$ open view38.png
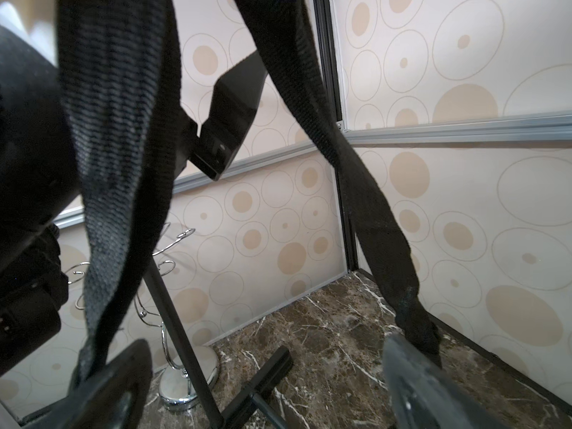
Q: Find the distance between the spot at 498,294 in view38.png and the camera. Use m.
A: 0.500 m.
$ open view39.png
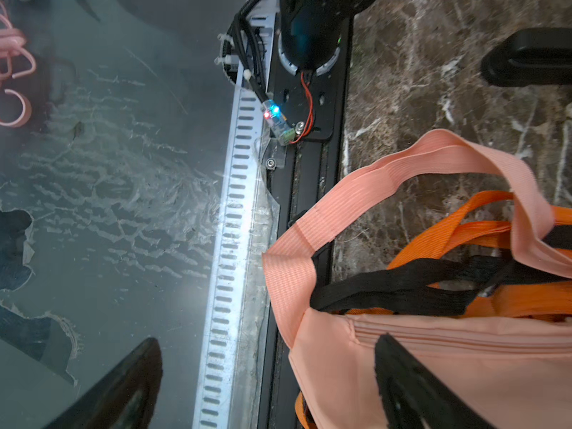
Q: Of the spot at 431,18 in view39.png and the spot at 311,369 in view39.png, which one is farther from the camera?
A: The spot at 431,18 in view39.png.
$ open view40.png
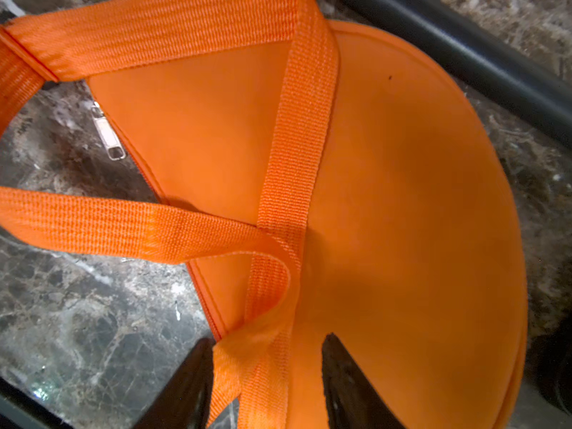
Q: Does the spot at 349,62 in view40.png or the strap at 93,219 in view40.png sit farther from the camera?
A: The spot at 349,62 in view40.png.
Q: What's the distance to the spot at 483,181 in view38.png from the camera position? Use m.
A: 0.457 m.
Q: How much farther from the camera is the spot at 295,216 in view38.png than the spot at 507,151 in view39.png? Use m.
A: 0.481 m.
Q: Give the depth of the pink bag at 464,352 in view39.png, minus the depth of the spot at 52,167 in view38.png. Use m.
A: 0.117 m.
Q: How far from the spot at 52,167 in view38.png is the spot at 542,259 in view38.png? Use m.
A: 0.610 m.
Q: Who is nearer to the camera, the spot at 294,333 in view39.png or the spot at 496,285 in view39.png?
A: The spot at 294,333 in view39.png.
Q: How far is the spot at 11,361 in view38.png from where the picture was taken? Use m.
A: 0.118 m.
